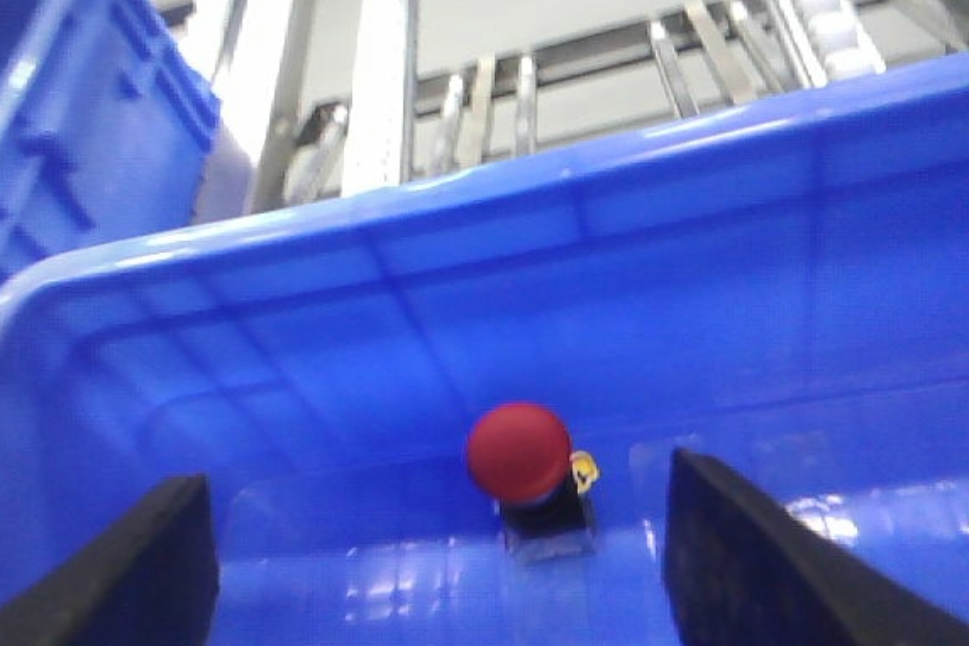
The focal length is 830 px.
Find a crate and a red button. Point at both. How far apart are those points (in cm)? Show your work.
Crate: pixel (734, 284), depth ≈ 29.3 cm
Red button: pixel (519, 445), depth ≈ 29.8 cm
Gap in the image plane ≈ 9.4 cm
Depth gap = 29.8 − 29.3 = 0.5 cm
Straight-line distance = √(gap in the image plane² + depth gap²) = √(9.4² + 0.5²) = 9.4 cm
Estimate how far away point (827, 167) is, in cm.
25.3
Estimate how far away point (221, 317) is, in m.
0.312
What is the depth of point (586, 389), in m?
0.346
